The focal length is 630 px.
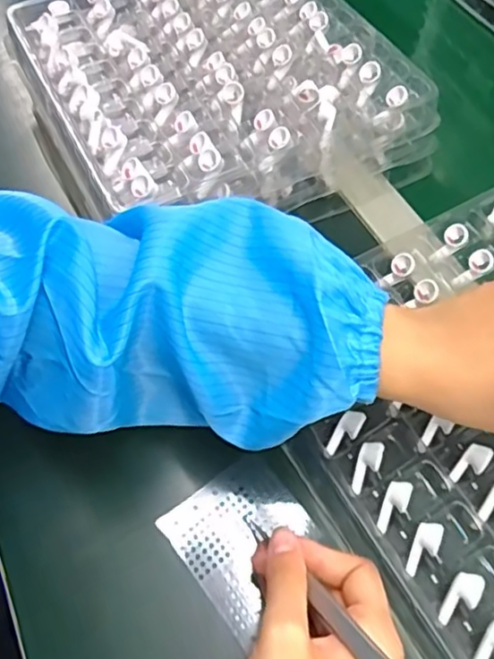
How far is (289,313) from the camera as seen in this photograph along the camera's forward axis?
306 millimetres

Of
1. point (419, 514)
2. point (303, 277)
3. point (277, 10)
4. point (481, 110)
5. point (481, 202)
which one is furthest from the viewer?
point (481, 110)

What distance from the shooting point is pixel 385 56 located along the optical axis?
0.459 m

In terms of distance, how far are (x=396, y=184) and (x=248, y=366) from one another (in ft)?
0.819

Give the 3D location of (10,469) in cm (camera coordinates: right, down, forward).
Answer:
(-13.4, 7.7, 37.3)

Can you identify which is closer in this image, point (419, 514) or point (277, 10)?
point (419, 514)

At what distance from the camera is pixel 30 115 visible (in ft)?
1.747

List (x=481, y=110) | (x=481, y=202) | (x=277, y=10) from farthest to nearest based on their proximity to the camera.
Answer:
(x=481, y=110) > (x=277, y=10) > (x=481, y=202)

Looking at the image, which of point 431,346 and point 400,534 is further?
point 400,534

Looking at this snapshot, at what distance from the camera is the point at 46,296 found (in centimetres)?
29.8

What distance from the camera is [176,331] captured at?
29.7 centimetres

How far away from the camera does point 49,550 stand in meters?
0.358

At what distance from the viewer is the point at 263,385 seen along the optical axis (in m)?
0.317

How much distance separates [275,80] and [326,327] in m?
0.261

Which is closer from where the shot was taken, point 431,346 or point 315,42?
point 431,346

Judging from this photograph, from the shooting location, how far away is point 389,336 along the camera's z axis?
309mm

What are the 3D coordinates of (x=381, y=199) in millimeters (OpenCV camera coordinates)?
(105, -102, 483)

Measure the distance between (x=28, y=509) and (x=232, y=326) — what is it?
0.536ft

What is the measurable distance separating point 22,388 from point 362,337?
179mm

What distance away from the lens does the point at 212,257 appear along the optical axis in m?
0.313

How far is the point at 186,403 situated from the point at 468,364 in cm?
14.8

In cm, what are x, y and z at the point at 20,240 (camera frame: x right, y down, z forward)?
(-11.1, -4.4, 30.7)

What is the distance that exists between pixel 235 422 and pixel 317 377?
0.057 m
